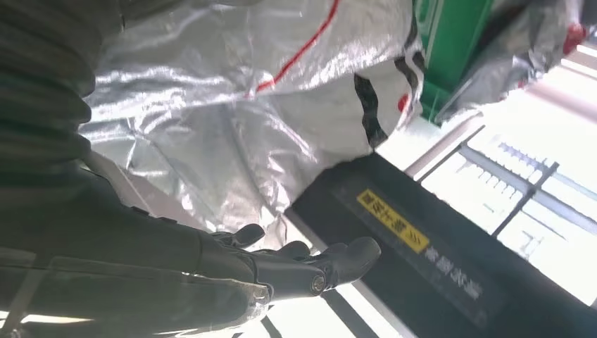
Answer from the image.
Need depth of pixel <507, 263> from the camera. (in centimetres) Approximately 30.5 centimetres.
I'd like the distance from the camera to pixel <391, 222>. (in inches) Its depth is about 13.5 inches.
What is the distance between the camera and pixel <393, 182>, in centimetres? Close to 37.4 centimetres.
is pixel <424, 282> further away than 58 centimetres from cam No.
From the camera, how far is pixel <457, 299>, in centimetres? Its depth is about 28.6 centimetres.
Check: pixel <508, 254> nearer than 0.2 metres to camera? No.
